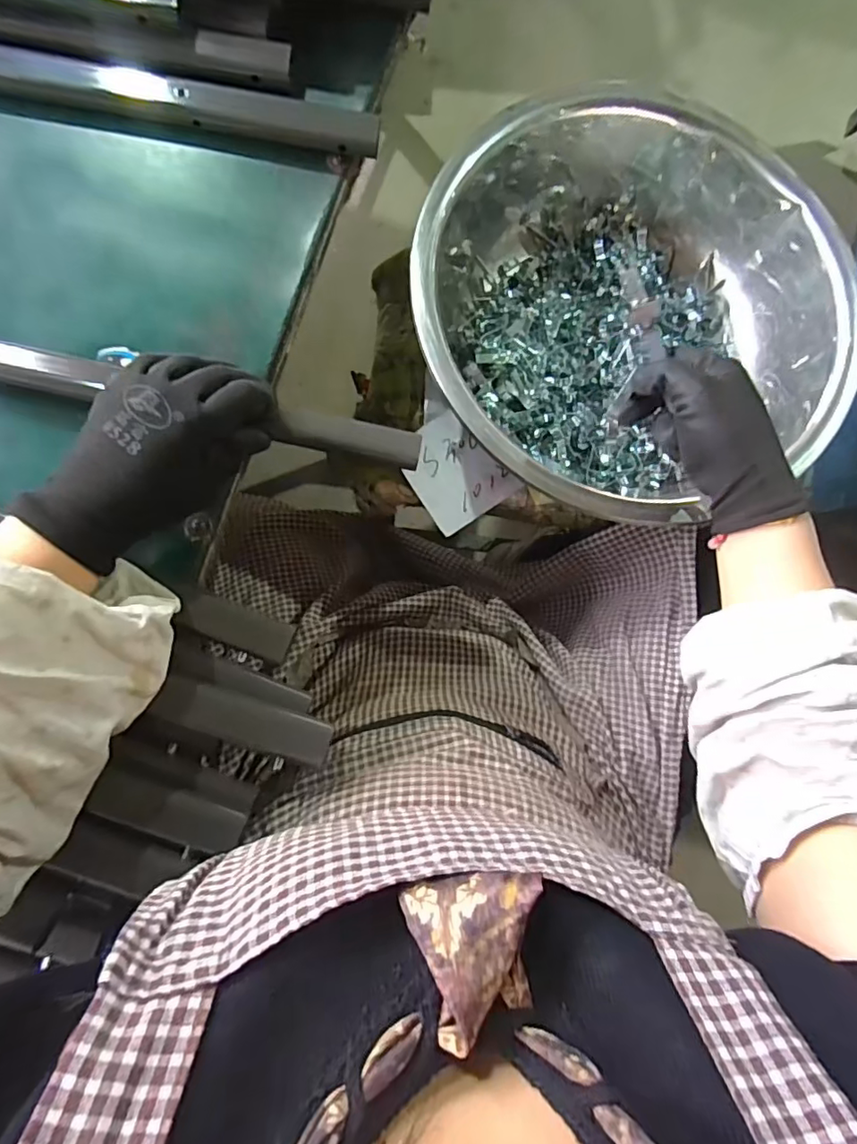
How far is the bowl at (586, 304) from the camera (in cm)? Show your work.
Endpoints: (412, 304), (856, 304)
Real size ≈ 41.4 cm
Size in the image = 856 − 412 = 444 px
Focal length ≈ 550 px
Depth = focal length × real size / size in the image = 550 × 41.4 / 444 = 51.3 cm
